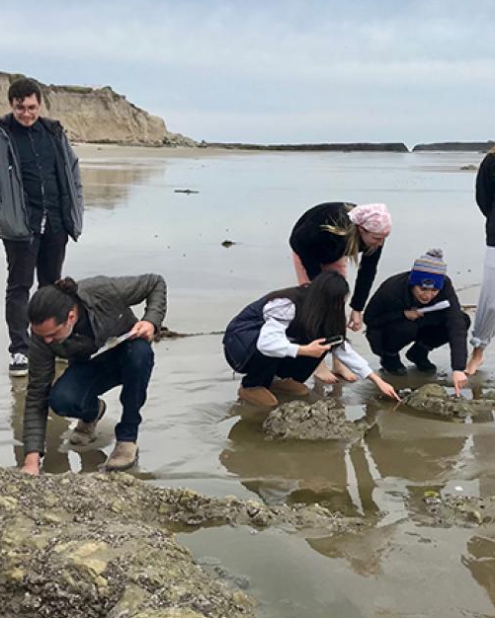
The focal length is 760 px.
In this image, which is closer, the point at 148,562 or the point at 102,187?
the point at 148,562

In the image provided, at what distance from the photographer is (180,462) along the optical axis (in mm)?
3870

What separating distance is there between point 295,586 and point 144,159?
129 feet

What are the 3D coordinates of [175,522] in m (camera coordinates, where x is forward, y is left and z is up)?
(3.18, 0.30, -0.89)

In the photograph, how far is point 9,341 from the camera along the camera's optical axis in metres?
6.00

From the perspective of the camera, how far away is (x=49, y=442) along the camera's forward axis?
13.8 ft

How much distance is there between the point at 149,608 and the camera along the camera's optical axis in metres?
2.32

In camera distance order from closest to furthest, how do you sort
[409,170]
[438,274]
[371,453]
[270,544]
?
[270,544] < [371,453] < [438,274] < [409,170]

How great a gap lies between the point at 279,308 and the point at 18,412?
5.52 ft

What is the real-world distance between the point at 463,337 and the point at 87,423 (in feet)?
8.16

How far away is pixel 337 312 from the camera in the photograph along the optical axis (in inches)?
174

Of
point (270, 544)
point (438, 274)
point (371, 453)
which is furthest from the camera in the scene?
point (438, 274)

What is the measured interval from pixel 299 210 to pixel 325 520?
42.0 feet

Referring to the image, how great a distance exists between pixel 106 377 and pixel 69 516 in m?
1.26

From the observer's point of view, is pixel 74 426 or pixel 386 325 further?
pixel 386 325

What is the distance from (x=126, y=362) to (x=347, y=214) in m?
1.78

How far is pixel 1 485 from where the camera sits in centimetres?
313

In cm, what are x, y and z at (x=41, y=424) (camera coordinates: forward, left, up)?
(372, 100, -56)

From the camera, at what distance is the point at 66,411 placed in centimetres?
401

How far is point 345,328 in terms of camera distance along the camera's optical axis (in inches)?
178

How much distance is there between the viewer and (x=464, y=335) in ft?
16.5

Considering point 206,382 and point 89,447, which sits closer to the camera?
point 89,447

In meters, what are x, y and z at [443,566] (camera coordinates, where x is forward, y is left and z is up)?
(2.79, -0.71, -0.94)
